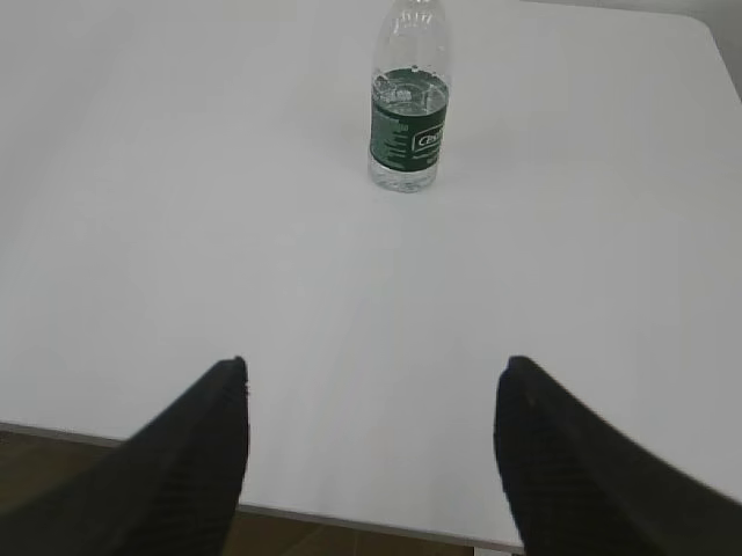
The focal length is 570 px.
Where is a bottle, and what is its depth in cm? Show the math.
Location: (409, 100)
Endpoints: (371, 94), (448, 97)
Size in the image = √((448 - 371)² + (97 - 94)²) = 77 px
Real size ≈ 5.7 cm
Depth = focal length · real size / size in the image = 570 · 5.7 / 77 = 42.2 cm
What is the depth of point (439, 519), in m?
0.32
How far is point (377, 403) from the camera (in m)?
0.36
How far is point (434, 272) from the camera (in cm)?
42.3
